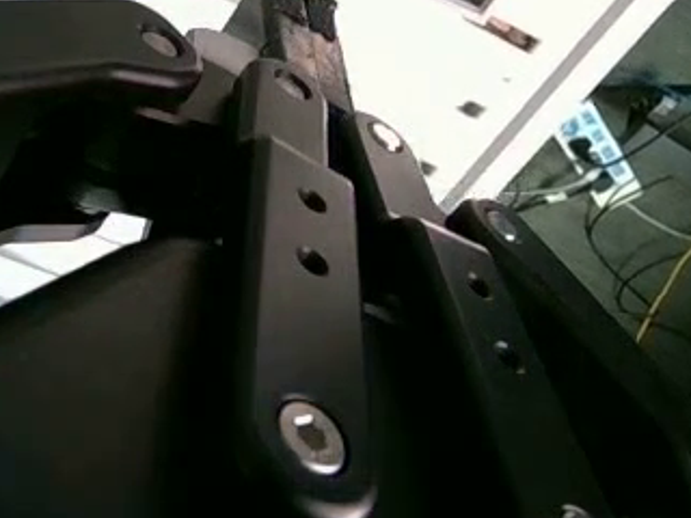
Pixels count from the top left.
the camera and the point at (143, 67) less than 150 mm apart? yes
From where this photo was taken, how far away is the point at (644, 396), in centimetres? about 11.4 cm
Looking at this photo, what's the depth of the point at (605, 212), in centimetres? about 154.8 cm
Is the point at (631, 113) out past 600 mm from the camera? yes
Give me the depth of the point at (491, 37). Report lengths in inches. about 15.3 in
